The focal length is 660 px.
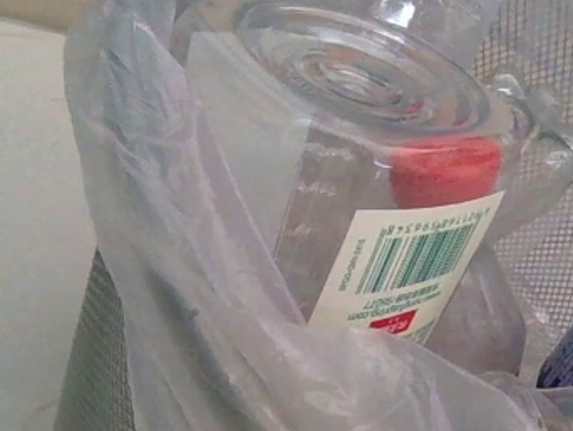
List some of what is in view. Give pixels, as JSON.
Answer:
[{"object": "clear bag", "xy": [245, 386]}]

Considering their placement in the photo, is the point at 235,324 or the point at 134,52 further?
the point at 134,52

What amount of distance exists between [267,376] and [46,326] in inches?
12.58

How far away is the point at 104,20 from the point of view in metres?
0.12

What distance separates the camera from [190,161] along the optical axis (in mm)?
108

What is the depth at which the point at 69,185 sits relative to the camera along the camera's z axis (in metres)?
0.45

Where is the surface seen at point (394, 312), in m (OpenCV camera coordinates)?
(0.021, 0.019, 0.127)

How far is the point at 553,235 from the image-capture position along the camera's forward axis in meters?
0.29

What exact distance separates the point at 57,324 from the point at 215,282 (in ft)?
1.03

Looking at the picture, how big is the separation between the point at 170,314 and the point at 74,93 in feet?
0.15

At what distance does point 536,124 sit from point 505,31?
0.04 metres

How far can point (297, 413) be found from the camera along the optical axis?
9.0 centimetres

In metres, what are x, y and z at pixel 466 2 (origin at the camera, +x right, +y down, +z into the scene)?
(0.066, -0.077, 0.241)

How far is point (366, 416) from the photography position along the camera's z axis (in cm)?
9.4

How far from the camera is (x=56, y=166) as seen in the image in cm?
44.9

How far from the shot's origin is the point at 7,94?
1.540 ft
